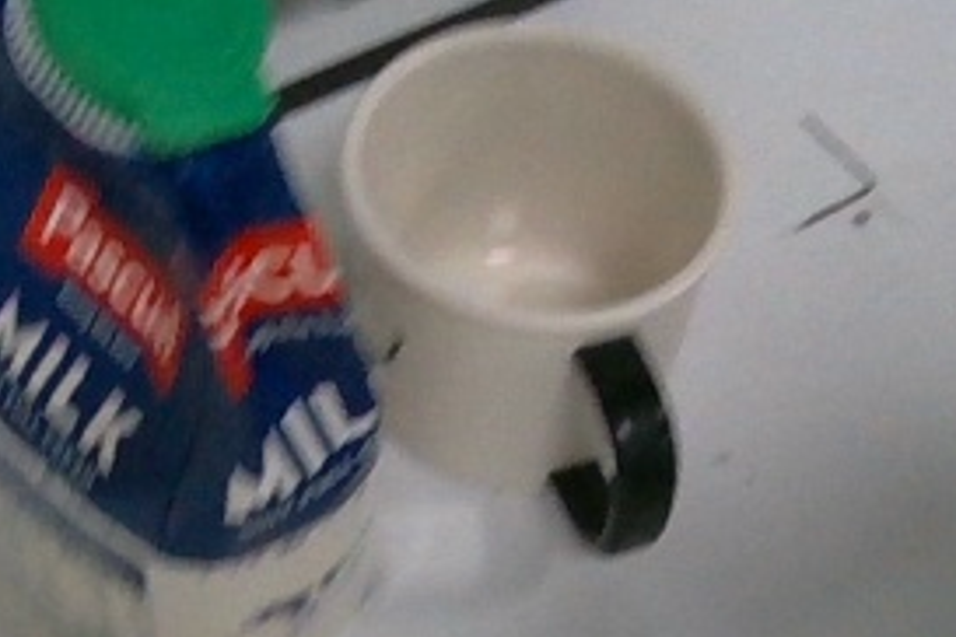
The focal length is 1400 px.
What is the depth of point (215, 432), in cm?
20.5
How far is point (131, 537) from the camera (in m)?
0.23
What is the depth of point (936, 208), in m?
0.44
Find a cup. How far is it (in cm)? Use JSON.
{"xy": [534, 211], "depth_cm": 38.5}
